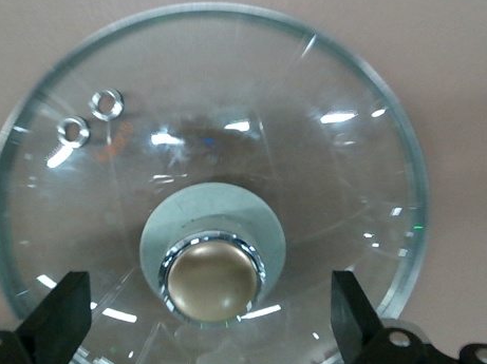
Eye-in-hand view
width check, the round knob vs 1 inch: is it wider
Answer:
Yes.
